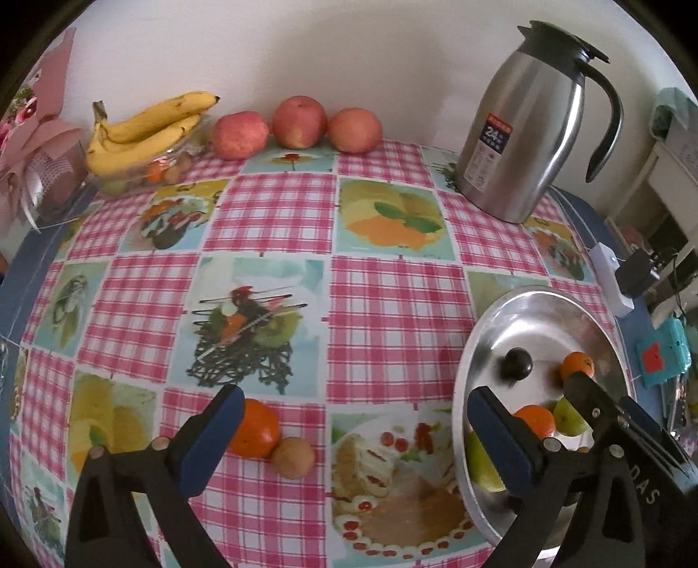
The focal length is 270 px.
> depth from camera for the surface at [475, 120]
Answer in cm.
around 24.2 centimetres
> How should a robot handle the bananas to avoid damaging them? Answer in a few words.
Grip gently, without squeezing.
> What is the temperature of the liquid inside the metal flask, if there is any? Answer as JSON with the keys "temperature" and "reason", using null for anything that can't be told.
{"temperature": null, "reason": "A photo can't show the temperature, and the inside of the flask isn't visible."}
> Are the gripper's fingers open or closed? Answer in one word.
Open
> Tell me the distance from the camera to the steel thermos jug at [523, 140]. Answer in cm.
around 20.3 centimetres
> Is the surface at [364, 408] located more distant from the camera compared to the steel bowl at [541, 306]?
no
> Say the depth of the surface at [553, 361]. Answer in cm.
around 20.1 centimetres
